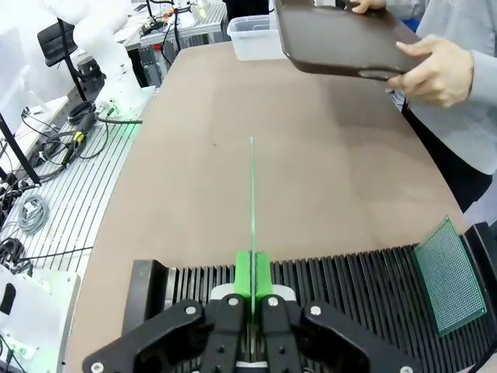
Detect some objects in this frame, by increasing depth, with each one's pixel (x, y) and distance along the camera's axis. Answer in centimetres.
- black slotted rack: [381, 291]; 28.2 cm
- gray cable coil: [31, 224]; 59.9 cm
- clear plastic container: [253, 37]; 69.7 cm

